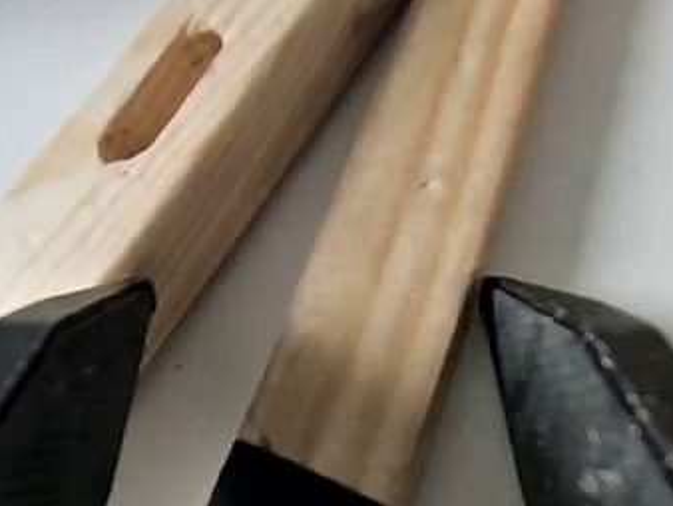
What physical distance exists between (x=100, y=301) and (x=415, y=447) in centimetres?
4.7

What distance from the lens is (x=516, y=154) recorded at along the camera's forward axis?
0.352ft

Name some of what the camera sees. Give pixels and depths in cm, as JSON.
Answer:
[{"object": "thinner loose crossbar", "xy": [425, 242], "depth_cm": 9.3}]

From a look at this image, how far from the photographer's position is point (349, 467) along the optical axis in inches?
3.19

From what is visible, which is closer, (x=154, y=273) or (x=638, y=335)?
(x=638, y=335)

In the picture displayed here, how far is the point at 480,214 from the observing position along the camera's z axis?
93mm

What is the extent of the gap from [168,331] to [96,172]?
0.030 m

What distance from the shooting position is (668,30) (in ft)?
0.363

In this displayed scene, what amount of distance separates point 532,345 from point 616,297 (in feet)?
0.070

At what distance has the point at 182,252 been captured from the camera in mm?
101

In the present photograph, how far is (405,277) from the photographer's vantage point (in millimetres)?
91

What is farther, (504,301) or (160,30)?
(160,30)

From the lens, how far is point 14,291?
96mm

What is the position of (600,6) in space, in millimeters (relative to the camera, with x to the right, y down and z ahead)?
(50, -46, 117)

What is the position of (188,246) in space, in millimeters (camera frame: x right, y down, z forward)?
(-25, -1, 102)

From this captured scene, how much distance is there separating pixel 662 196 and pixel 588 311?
0.033 meters

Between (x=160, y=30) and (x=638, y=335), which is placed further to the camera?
(x=160, y=30)

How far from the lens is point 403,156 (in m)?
0.101
